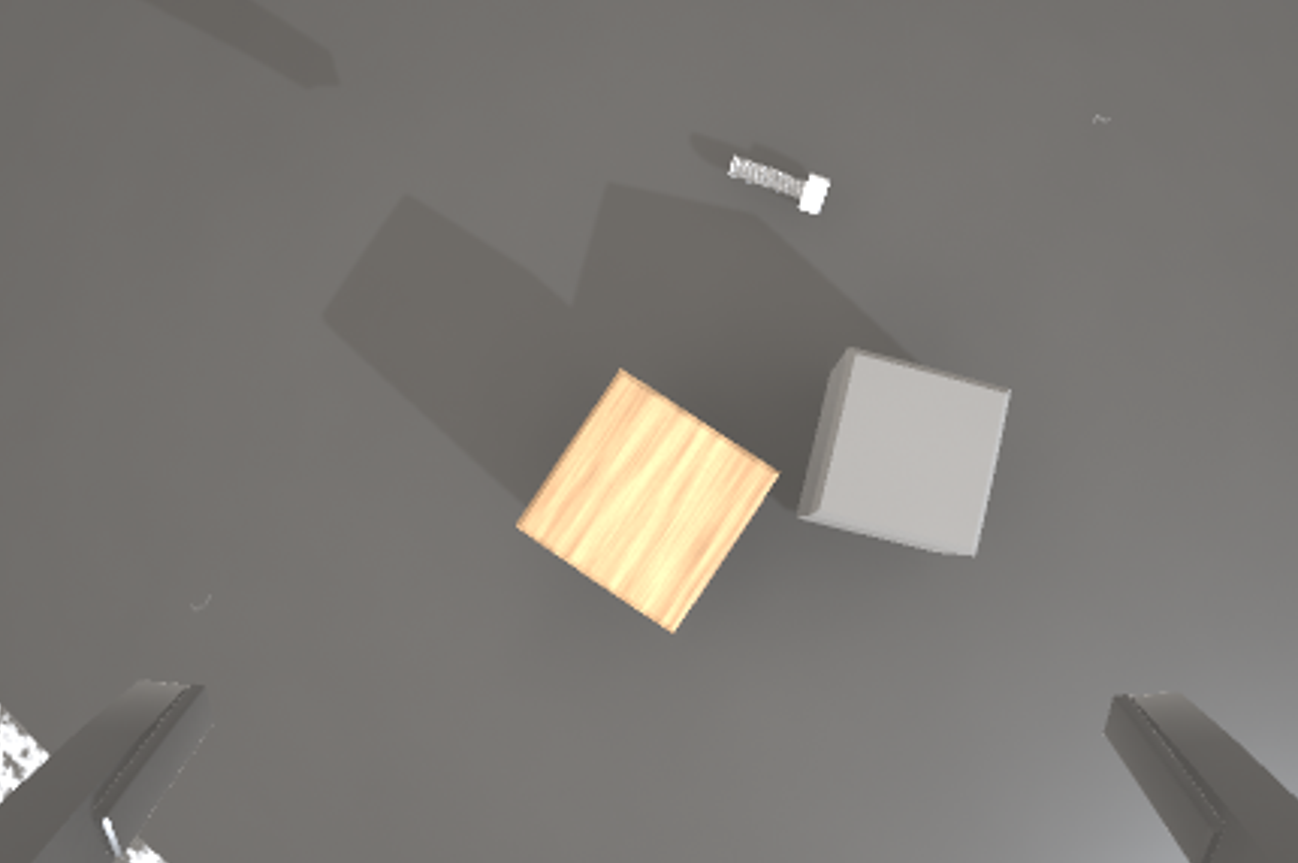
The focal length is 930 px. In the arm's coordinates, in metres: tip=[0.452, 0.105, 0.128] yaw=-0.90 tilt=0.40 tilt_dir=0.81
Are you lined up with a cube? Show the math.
Cube: pixel (647, 499)
Where the gripper would land: (686, 635)
Gap right in the image ~ -0.006 m
Gap up in the image ~ 0.028 m
Image right, in the arm's axes = (cos(yaw), sin(yaw)) = (cos(-0.90), sin(-0.90)) = (0.622, -0.783)
Image up, in the arm's axes = (-sin(yaw), cos(yaw)) = (0.783, 0.622)
Move = gap right * image right + gap up * image up = -0.006 * (0.622, -0.783) + 0.028 * (0.783, 0.622) = (0.018, 0.022) m
New position = tip + move = (0.452, 0.105) + (0.018, 0.022) = (0.470, 0.127) m
Distance to move = sqrt(0.018**2 + 0.022**2) = 0.028 m
Lined up (within 0.02 m)? 0.028 >= 0.02, so no
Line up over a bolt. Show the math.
Bolt: pixel (783, 182)
Where the gripper would land: (686, 635)
Gap right in the image ~ 0.021 m
Gap up in the image ~ 0.098 m
Image right, in the arm's axes = (cos(yaw), sin(yaw)) = (cos(-0.90), sin(-0.90)) = (0.622, -0.783)
Image up, in the arm's axes = (-sin(yaw), cos(yaw)) = (0.783, 0.622)
Move = gap right * image right + gap up * image up = 0.021 * (0.622, -0.783) + 0.098 * (0.783, 0.622) = (0.090, 0.045) m
New position = tip + move = (0.452, 0.105) + (0.090, 0.045) = (0.542, 0.150) m
Distance to move = sqrt(0.090**2 + 0.045**2) = 0.101 m
Lined up before moving (within 0.02 m)? 0.101 >= 0.02, so no
